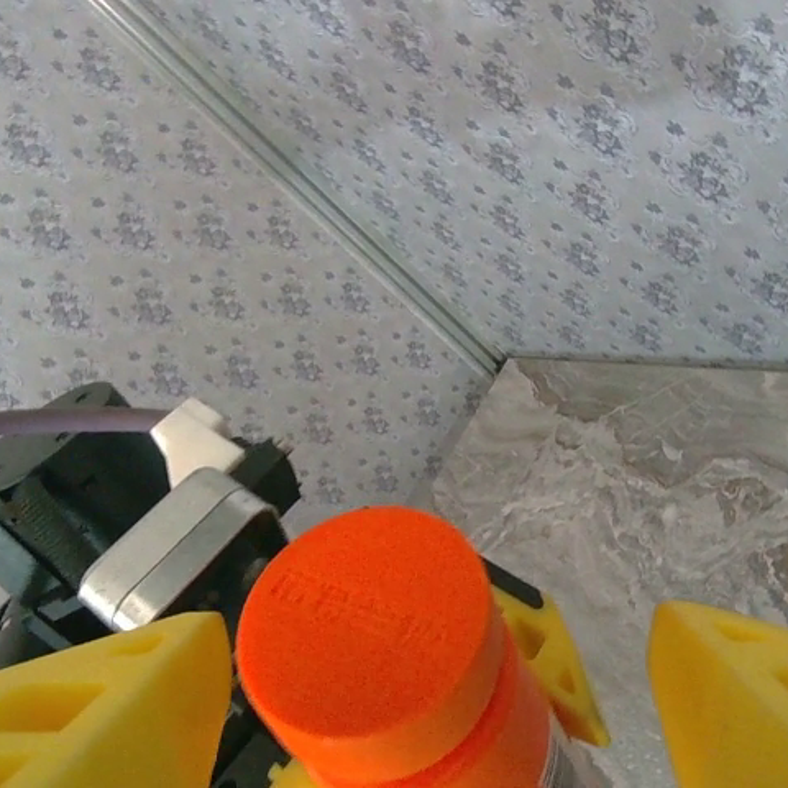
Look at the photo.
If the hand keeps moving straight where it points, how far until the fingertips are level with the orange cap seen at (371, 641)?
Estimated 0.016 metres.
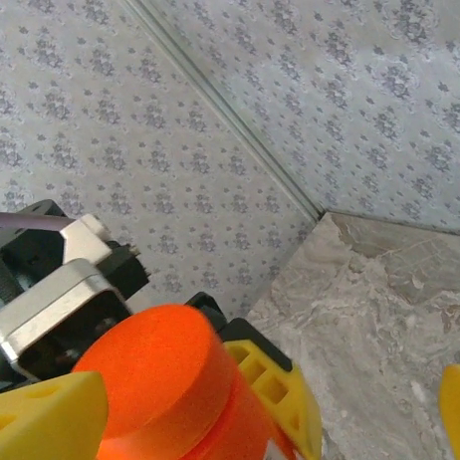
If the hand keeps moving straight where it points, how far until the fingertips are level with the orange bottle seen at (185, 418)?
Estimated 0.005 metres.
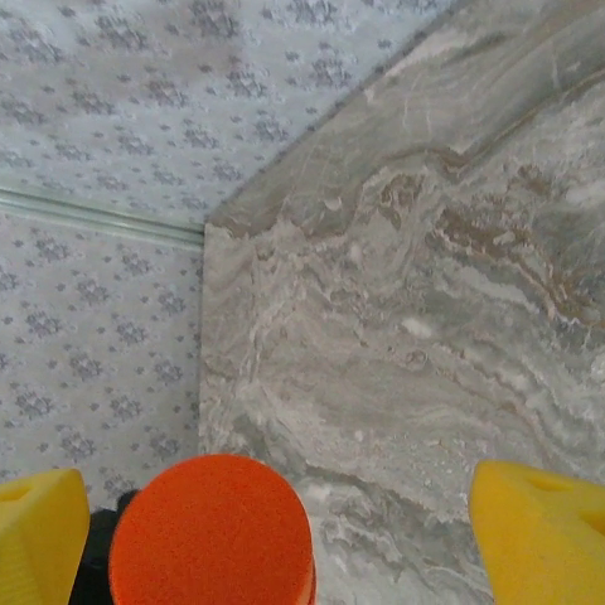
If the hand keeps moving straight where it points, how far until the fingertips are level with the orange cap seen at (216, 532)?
Estimated 0.019 metres.
